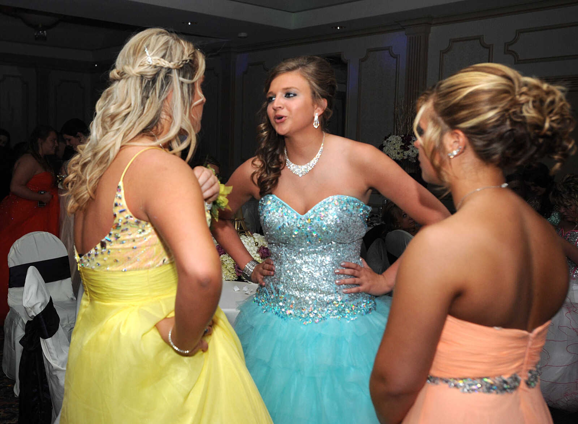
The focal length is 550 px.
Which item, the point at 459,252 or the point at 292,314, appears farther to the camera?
the point at 292,314

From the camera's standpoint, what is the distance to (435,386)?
3.76 ft

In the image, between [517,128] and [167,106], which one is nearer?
[517,128]

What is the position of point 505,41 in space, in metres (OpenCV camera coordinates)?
(2.46, -1.94, 6.30)

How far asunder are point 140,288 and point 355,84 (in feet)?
22.6

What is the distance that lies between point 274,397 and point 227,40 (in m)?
7.85

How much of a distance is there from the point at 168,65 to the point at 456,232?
0.83 m

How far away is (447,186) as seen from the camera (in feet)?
3.87

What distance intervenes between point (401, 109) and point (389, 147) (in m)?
1.07

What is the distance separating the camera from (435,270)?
1.01m

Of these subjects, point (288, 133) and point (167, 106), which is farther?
point (288, 133)

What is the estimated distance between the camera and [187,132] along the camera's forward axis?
1.46 metres

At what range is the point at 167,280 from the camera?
1448mm

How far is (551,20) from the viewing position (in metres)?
5.93

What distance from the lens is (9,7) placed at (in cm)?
797

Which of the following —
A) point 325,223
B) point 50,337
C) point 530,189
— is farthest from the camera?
point 530,189

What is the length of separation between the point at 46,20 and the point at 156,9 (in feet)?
10.4

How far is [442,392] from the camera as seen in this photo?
1.14 meters

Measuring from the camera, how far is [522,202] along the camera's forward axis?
1.14 metres

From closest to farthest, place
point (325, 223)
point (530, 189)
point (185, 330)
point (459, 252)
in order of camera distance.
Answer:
1. point (459, 252)
2. point (185, 330)
3. point (325, 223)
4. point (530, 189)

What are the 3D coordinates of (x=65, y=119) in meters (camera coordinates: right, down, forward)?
(-4.80, -1.98, 11.88)

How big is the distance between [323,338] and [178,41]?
1132 mm

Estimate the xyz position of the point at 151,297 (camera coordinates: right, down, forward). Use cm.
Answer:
(-35, 22, 143)
